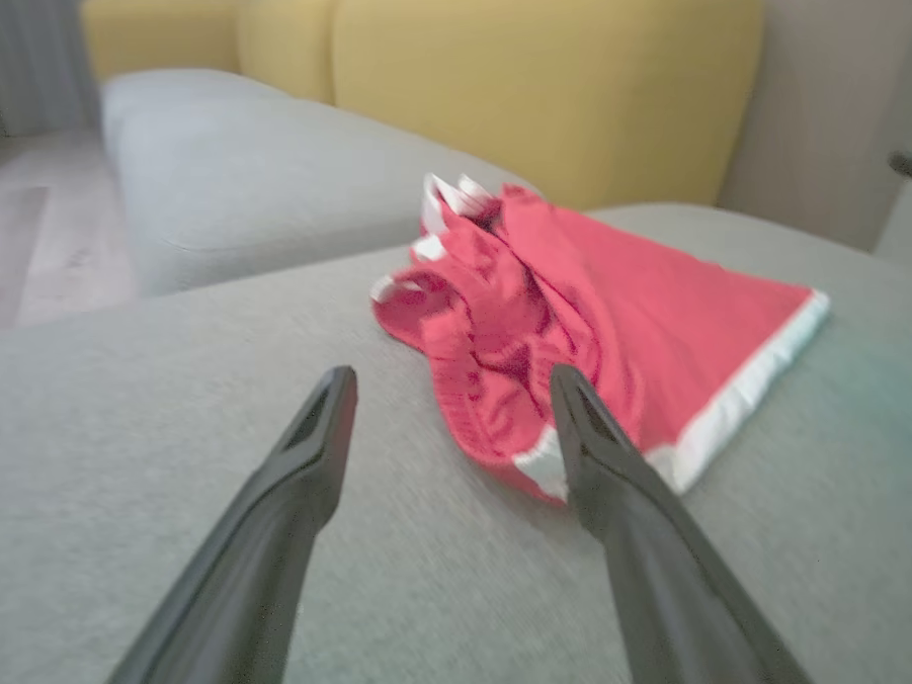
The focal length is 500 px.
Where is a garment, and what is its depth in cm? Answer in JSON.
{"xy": [532, 290], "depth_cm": 27.8}
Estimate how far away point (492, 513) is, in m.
0.18
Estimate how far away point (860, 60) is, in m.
0.67
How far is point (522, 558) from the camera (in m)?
0.17
